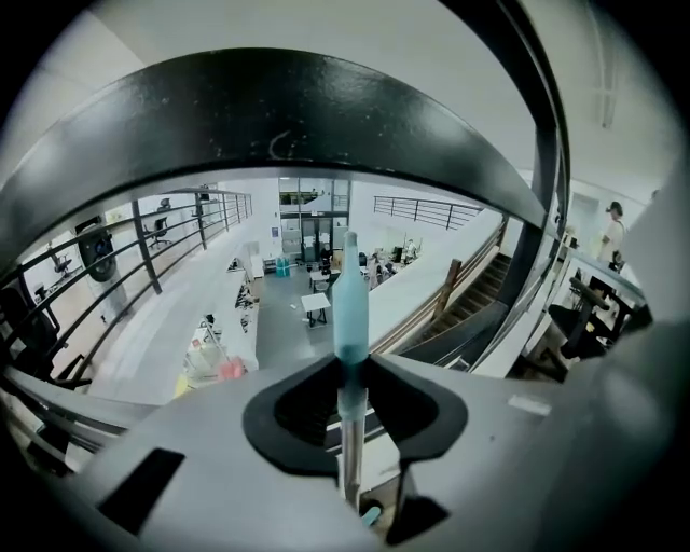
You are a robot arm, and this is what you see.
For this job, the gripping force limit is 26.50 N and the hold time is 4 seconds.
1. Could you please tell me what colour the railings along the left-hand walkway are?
The railings along the left-hand walkway are black.
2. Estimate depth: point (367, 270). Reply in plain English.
The distance from the camera to point (367, 270) is 6.15 m.
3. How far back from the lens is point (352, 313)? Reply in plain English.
Judging by eye, point (352, 313) is 0.10 m from the camera.
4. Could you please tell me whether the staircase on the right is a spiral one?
No, the staircase on the right is straight rather than spiral.
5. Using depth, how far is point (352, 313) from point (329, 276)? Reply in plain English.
The estimated distance from point (329, 276) to point (352, 313) is 5.44 m.
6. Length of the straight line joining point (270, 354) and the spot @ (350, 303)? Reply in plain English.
The vector from point (270, 354) to the spot @ (350, 303) has a length of 4.17 m.
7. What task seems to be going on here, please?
A gripper seems to be holding or handling a slender, bottle-shaped object upright.
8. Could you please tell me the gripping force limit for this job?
The gripping force limit is 26.50 N.
